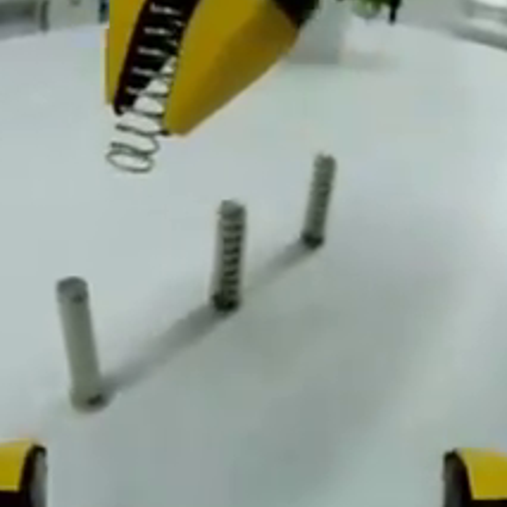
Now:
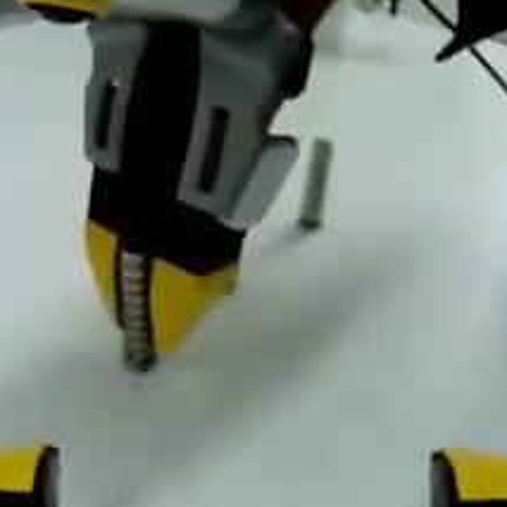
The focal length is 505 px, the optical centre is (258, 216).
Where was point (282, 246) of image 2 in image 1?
[286, 263]
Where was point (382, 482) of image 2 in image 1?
[387, 492]
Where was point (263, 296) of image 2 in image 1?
[267, 309]
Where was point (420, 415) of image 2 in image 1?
[424, 422]
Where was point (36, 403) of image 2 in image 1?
[40, 416]
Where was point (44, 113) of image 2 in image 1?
[45, 123]
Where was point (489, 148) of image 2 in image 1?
[491, 155]
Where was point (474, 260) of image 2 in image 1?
[478, 268]
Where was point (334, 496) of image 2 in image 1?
out of view
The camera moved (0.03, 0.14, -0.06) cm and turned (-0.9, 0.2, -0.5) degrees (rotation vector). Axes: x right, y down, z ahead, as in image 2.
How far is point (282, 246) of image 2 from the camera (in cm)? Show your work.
Same point in image 1: (286, 263)
Lens distortion: small
Without the rotation = (286, 263) rotated by (0.9, -0.2, 0.5) degrees = (284, 255)
Disparity in y = 255 - 246 = 9 px, too small to triangulate
Depth ≈ 30.6 cm
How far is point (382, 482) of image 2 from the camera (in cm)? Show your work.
Same point in image 1: (387, 492)
Lens distortion: too large to triangulate
Depth ≈ 16.5 cm
